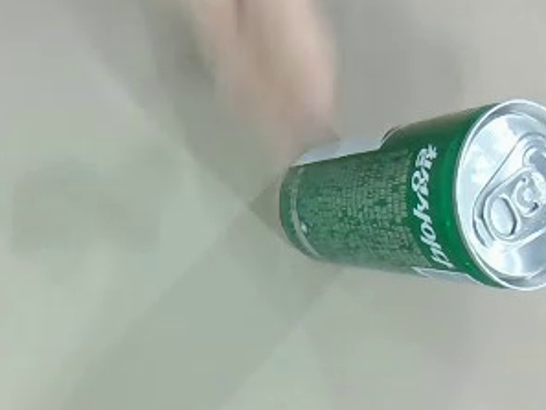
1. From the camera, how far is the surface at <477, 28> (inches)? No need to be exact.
13
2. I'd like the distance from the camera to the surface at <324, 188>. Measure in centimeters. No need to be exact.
25
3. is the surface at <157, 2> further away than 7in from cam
Yes.
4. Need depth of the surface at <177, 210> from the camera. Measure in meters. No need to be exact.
0.27
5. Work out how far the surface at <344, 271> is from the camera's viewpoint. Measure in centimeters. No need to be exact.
30
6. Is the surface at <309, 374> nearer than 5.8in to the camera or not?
No.
